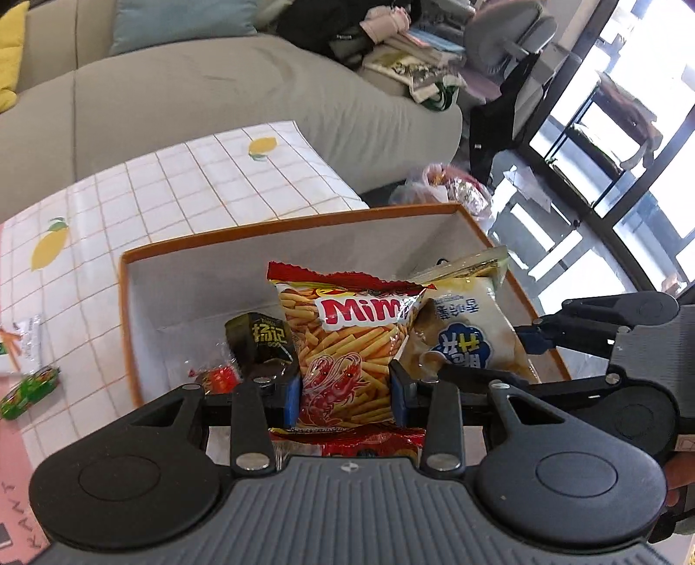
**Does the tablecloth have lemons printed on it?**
Yes, yellow lemons

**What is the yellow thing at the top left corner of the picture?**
It is a yellow cushion on the sofa.

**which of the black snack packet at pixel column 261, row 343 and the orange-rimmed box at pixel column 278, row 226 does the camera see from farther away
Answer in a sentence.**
Seen from the camera, of the black snack packet at pixel column 261, row 343 and the orange-rimmed box at pixel column 278, row 226 the further one is the black snack packet.

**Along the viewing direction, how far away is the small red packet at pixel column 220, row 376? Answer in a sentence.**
From where the picture was taken, the small red packet at pixel column 220, row 376 is about 8.4 in away.

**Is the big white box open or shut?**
Open at the top

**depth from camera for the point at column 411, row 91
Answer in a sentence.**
The range from the camera to the point at column 411, row 91 is 28.7 in.

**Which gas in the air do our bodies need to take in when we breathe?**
Oxygen

